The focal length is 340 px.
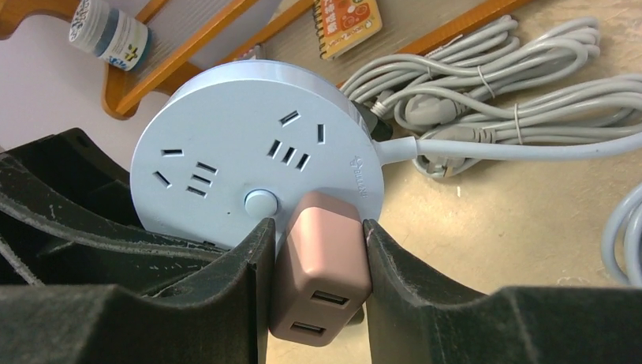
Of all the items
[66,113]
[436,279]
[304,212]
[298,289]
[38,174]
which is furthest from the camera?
[66,113]

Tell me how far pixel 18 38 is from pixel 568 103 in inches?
24.10

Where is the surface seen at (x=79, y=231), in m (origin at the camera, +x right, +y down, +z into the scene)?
(-0.093, 0.019, 0.130)

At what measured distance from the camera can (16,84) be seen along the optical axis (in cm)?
46.5

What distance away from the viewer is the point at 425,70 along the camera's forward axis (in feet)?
1.105

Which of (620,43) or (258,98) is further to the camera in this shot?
(620,43)

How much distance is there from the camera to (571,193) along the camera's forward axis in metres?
0.267

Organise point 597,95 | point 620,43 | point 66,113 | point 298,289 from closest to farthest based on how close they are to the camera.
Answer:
point 298,289 → point 597,95 → point 620,43 → point 66,113

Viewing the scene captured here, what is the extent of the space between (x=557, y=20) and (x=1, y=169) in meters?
0.397

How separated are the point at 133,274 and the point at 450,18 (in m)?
0.377

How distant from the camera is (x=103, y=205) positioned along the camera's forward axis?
0.175m

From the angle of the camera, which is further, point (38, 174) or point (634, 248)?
point (634, 248)

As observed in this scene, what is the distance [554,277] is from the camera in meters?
0.260

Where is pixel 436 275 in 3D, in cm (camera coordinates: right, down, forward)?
(2.7, 2.2, 8.0)

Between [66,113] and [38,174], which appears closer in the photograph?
[38,174]

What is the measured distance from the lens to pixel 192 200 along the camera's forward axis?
5.64 inches

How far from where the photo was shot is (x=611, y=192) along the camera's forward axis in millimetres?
252

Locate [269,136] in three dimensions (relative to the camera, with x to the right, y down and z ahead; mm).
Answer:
(-20, -17, 132)

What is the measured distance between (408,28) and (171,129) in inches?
13.61

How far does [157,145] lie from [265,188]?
1.74 inches

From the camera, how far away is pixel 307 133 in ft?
0.432

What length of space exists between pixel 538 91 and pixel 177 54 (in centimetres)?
36.0

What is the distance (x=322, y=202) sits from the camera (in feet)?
0.442
